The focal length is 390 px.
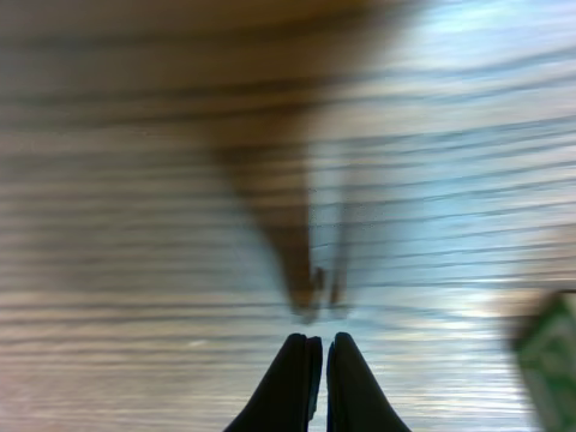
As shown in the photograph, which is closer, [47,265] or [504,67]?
[504,67]

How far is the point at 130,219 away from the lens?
8.4 cm

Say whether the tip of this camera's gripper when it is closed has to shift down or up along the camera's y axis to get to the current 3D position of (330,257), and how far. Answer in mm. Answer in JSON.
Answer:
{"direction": "up", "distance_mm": 25}

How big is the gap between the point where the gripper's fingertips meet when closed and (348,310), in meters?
0.015

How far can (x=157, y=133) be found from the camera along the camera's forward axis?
7.1cm

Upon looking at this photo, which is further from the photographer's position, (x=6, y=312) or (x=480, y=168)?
(x=6, y=312)

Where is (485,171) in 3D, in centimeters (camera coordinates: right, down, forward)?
(3.7, -0.8, 7.0)

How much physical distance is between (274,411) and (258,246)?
0.035 m

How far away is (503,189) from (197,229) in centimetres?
6.3

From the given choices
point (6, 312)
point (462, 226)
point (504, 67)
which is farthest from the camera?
point (6, 312)

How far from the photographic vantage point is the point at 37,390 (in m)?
0.140

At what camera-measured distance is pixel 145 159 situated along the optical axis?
0.074 m

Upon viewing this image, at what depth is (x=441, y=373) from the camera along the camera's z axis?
11.6cm

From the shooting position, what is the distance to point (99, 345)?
0.386ft

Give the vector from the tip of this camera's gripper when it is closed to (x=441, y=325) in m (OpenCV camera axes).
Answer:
(0.036, -0.005, 0.006)

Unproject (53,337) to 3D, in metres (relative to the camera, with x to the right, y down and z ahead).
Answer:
(-0.068, 0.036, 0.117)

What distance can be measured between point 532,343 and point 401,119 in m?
0.073

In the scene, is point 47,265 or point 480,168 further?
point 47,265

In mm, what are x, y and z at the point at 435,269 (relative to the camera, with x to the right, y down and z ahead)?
(34, 12, 88)

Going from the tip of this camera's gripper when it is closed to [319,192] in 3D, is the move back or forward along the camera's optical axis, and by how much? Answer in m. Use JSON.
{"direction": "back", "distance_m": 0.019}

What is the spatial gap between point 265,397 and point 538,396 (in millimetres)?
72

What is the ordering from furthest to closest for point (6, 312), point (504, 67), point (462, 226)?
point (6, 312) > point (462, 226) > point (504, 67)

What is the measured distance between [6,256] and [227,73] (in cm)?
7.3

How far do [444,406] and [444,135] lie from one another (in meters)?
0.104

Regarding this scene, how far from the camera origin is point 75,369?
12.8 cm

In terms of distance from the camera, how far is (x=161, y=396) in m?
0.137

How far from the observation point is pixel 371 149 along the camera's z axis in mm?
69
